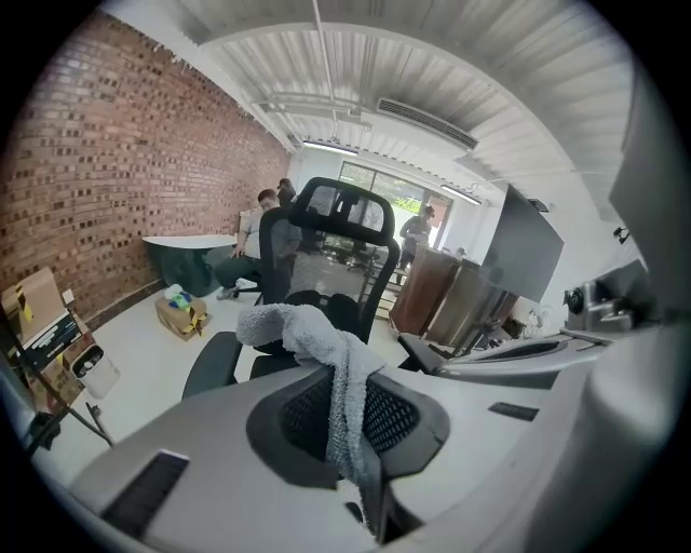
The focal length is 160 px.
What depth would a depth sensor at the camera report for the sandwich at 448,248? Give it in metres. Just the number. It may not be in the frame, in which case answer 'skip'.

skip

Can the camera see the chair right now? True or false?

true

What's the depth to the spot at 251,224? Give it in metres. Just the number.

1.41

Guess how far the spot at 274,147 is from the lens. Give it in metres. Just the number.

2.59

